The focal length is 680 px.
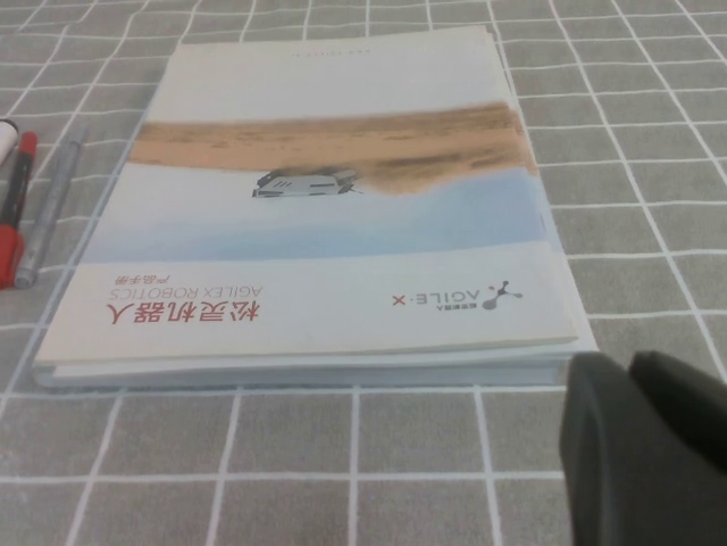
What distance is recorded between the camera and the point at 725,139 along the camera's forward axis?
0.398 meters

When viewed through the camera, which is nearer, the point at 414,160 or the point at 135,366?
the point at 135,366

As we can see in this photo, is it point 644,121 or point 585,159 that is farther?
point 644,121

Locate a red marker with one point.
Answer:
(14,217)

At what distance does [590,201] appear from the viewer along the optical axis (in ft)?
1.180

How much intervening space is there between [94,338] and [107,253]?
54 mm

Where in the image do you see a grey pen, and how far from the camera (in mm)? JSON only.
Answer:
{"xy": [46, 205], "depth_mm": 371}

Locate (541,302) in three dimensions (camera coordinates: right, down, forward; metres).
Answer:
(0.076, 0.009, 0.280)

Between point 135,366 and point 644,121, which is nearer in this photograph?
point 135,366

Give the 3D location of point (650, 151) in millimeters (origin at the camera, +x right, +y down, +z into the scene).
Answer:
(167, -73, 391)

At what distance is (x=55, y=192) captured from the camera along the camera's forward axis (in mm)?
380

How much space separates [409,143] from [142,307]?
0.171 m

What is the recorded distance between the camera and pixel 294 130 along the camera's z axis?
0.395 metres

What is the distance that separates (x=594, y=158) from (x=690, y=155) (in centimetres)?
5.2

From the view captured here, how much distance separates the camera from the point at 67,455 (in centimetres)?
26.0

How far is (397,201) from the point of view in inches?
13.30

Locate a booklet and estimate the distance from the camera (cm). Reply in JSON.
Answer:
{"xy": [319, 205], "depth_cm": 34.0}

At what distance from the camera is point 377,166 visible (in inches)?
14.26

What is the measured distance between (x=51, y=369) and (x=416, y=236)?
164mm

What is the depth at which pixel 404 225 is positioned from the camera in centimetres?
32.4
